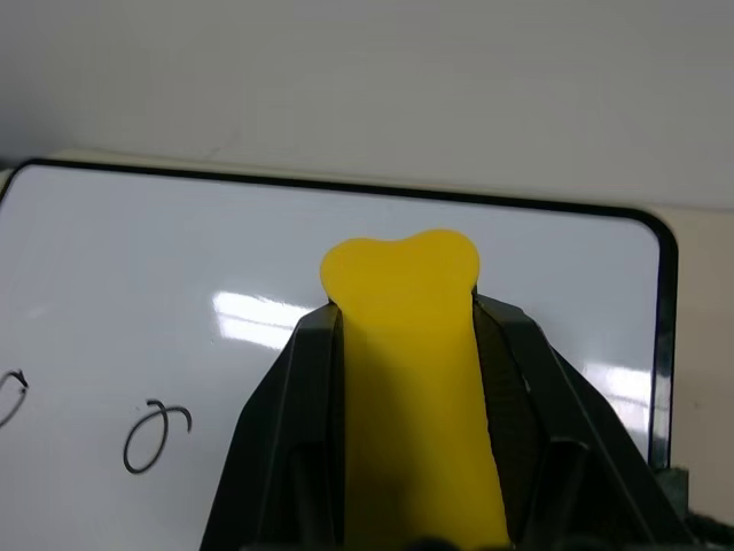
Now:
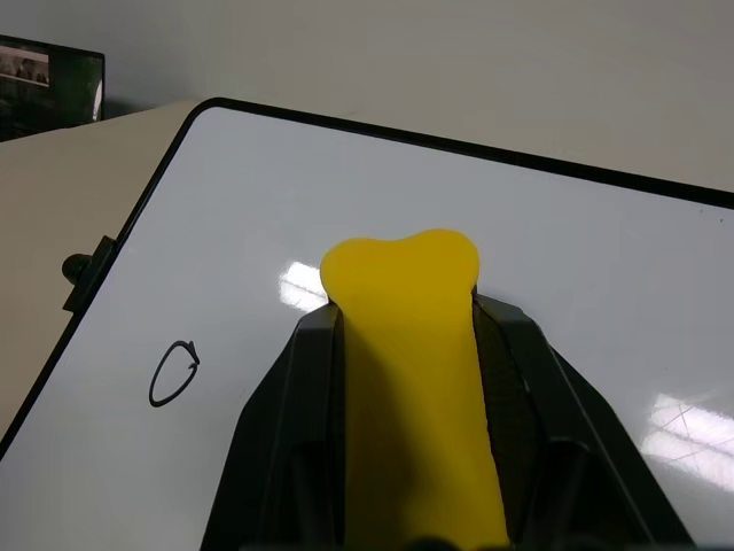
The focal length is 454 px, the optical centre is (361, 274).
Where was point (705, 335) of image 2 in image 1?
hidden
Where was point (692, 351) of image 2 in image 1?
hidden
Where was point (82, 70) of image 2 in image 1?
out of view
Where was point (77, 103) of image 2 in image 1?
out of view
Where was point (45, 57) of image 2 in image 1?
out of view
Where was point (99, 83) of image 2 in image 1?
out of view
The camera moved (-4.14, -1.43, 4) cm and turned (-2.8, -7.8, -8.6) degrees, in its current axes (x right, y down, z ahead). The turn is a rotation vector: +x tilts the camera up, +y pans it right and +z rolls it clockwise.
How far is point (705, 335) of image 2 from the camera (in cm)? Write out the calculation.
In image 1: hidden, so can't triangulate
Depth by eye ≈ 11.0 cm
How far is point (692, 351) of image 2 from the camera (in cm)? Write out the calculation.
In image 1: hidden, so can't triangulate
Depth by eye ≈ 10.9 cm
